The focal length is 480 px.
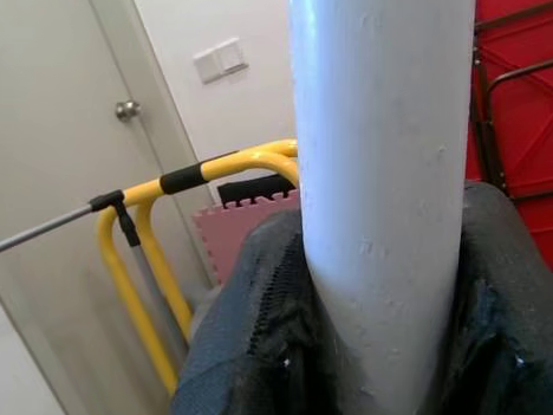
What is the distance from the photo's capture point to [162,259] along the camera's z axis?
118.4 centimetres

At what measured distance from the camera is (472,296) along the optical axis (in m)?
0.06

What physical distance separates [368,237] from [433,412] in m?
0.03

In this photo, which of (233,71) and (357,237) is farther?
(233,71)

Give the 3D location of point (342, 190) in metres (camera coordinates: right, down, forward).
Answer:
(0.008, -0.002, 0.061)

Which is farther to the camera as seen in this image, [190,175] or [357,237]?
[190,175]

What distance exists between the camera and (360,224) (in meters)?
0.06

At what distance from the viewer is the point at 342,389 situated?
7.0cm

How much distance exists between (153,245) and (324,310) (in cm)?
114.6

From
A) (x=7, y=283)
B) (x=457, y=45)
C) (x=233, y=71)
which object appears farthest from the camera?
(x=233, y=71)

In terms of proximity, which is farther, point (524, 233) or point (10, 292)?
point (10, 292)

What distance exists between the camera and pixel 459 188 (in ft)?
0.20

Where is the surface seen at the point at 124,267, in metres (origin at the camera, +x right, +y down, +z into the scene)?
(-0.353, 0.141, 1.154)

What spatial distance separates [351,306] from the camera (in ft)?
0.21

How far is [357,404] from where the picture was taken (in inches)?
2.75

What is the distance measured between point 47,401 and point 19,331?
14.9cm

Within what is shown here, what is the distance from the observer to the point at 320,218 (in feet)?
0.21

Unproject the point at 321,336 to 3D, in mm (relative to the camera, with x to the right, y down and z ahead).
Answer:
(7, 18, 68)

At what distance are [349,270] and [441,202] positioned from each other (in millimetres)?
15

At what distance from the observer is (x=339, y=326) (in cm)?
6.6

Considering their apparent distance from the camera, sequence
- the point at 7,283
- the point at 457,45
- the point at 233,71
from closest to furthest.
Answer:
the point at 457,45 < the point at 7,283 < the point at 233,71

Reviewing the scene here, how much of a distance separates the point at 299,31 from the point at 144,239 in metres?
1.14
